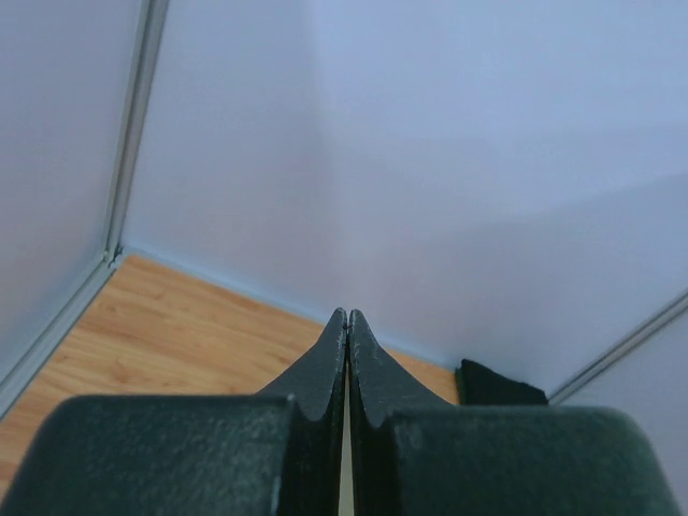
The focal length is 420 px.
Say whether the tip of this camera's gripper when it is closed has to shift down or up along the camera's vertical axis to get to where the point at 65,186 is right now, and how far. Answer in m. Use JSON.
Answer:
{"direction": "up", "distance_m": 0.128}

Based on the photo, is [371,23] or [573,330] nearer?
[371,23]

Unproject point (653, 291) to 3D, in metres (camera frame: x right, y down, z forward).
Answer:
(0.679, 0.069, 0.933)

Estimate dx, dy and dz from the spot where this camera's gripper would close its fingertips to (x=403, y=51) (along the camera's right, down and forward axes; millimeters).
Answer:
(84, -352, 509)

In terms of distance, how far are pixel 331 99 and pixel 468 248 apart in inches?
16.19

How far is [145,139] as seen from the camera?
0.754 m

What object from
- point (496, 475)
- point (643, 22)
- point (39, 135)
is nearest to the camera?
point (496, 475)

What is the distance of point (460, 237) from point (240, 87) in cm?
50.4

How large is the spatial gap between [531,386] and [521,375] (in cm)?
4.5

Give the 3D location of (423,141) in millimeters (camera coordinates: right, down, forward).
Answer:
(128, -213, 745)

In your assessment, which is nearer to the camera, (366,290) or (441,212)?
(441,212)

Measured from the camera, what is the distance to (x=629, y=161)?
0.755 m

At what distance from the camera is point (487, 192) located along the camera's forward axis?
803 mm

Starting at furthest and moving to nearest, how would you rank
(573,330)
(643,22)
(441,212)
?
1. (573,330)
2. (441,212)
3. (643,22)

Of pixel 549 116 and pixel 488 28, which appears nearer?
pixel 488 28

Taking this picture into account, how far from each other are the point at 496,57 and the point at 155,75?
0.555 m

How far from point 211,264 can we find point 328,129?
402 millimetres

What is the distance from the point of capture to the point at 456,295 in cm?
95.7

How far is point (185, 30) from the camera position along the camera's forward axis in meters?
0.648

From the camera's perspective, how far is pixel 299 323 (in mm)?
964

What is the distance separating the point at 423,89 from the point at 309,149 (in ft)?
0.730

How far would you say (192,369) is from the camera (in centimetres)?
75.5

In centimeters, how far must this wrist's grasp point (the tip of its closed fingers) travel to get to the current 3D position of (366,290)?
80.7

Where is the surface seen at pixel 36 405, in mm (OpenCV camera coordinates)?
(-456, 209, 599)

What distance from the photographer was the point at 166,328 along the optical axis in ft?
2.594

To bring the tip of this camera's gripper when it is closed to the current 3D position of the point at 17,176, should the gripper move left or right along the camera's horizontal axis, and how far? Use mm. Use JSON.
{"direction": "left", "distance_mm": 386}

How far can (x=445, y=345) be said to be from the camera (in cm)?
105.8
